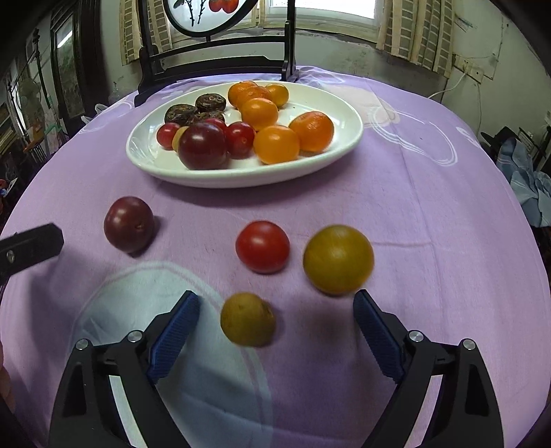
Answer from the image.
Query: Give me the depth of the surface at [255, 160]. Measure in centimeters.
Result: 17.7 centimeters.
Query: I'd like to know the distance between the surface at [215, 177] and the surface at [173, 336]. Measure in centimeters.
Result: 9.2 centimeters.
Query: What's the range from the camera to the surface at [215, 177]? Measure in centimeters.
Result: 12.3 centimeters.
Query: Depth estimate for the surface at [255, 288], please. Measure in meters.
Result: 0.122 meters.
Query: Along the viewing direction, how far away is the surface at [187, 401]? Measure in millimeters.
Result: 81 millimeters.
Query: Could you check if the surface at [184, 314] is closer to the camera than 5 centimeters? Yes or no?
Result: No.
